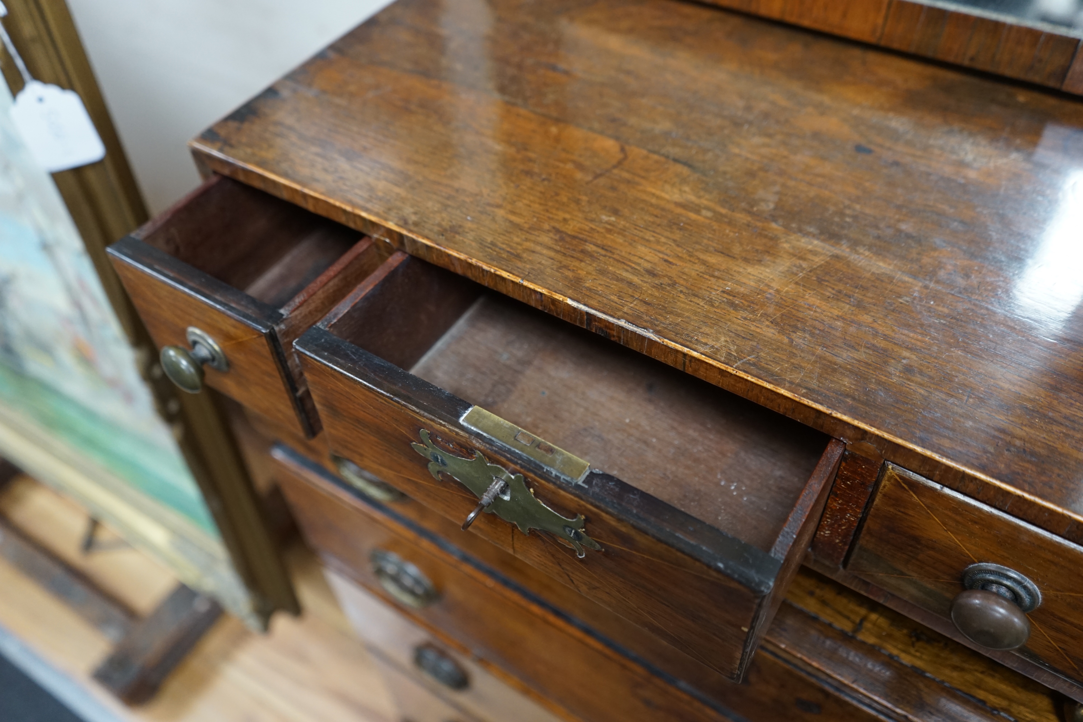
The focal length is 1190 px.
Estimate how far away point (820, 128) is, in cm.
56.0
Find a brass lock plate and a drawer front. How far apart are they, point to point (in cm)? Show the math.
Brass lock plate: at (508, 498), depth ~ 47.1 cm
Drawer front: at (609, 509), depth ~ 43.8 cm
Offset in the image plane ~ 3.8 cm
Depth offset = 47.1 - 43.8 = 3.3 cm
Straight-line distance = sqrt(offset in the image plane**2 + depth offset**2) = sqrt(3.8**2 + 3.3**2) = 5.0 cm
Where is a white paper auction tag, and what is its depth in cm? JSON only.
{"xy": [55, 127], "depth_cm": 64.1}
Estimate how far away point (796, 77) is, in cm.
59.3
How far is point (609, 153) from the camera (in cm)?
55.0
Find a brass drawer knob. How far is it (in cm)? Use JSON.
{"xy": [995, 606], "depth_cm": 44.3}
